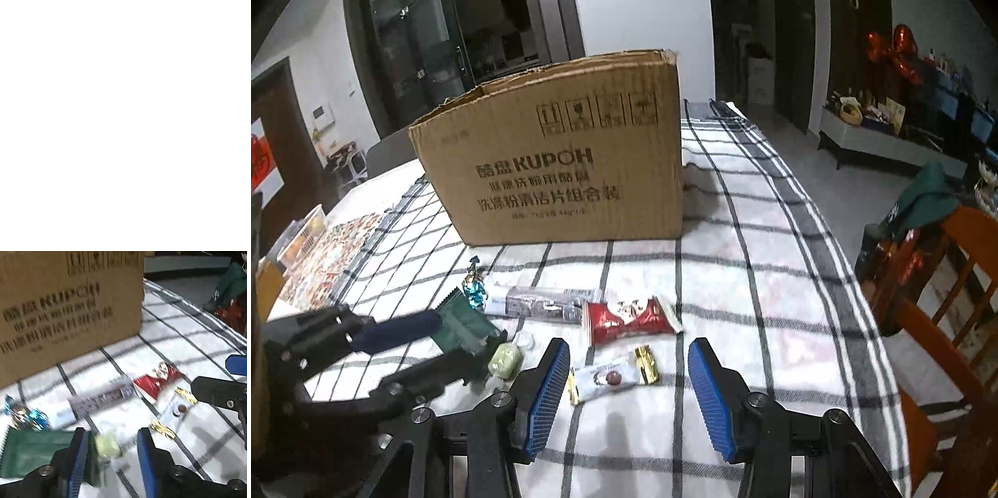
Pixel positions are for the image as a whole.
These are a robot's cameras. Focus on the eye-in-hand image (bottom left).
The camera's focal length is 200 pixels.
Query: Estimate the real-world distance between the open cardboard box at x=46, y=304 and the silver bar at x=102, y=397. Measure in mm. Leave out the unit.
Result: 109
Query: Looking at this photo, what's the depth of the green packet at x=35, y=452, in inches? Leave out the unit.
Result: 6.1
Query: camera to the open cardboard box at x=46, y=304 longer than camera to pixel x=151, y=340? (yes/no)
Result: No.
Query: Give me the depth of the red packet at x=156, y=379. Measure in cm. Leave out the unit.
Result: 20.7
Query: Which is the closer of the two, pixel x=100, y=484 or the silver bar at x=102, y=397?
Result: pixel x=100, y=484
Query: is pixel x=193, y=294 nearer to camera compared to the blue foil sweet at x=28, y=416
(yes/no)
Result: No.
